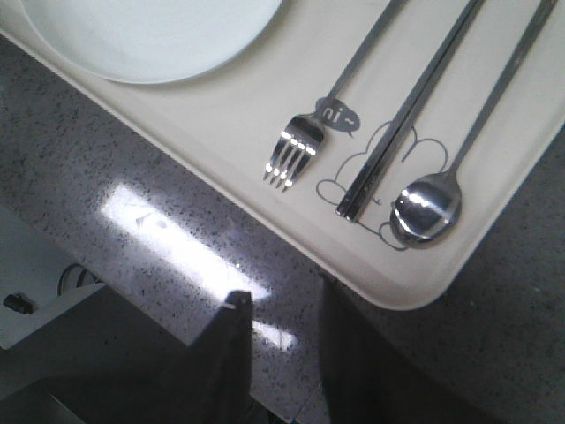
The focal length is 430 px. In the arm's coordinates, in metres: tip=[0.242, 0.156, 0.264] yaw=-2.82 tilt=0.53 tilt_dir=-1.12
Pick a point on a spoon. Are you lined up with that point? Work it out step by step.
Spoon: at (426, 209)
Going straight down, the gripper lands at: (308, 295)
Offset right in the picture ~ 0.073 m
Offset up in the picture ~ 0.051 m
Picture right, in the arm's axes = (cos(yaw), sin(yaw)) = (cos(-2.82), sin(-2.82)) = (-0.949, -0.316)
Picture up, in the arm's axes = (-sin(yaw), cos(yaw)) = (0.316, -0.949)
Move = offset right * picture right + offset up * picture up = 0.073 * (-0.949, -0.316) + 0.051 * (0.316, -0.949) = (-0.053, -0.071) m
Target = tip + move = (0.242, 0.156) + (-0.053, -0.071) = (0.189, 0.085) m
Distance to move = sqrt((-0.053)**2 + (-0.071)**2) = 0.089 m
Lined up (within 0.02 m)? 0.089 >= 0.02, so no
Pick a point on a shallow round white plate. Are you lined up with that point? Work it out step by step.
Shallow round white plate: at (139, 41)
Going straight down, the gripper lands at: (308, 295)
Offset right in the picture ~ -0.108 m
Offset up in the picture ~ 0.169 m
Picture right, in the arm's axes = (cos(yaw), sin(yaw)) = (cos(-2.82), sin(-2.82)) = (-0.949, -0.316)
Picture up, in the arm's axes = (-sin(yaw), cos(yaw)) = (0.316, -0.949)
Move = offset right * picture right + offset up * picture up = -0.108 * (-0.949, -0.316) + 0.169 * (0.316, -0.949) = (0.156, -0.126) m
Target = tip + move = (0.242, 0.156) + (0.156, -0.126) = (0.398, 0.030) m
Distance to move = sqrt(0.156**2 + (-0.126)**2) = 0.201 m
Lined up (within 0.02 m)? 0.201 >= 0.02, so no
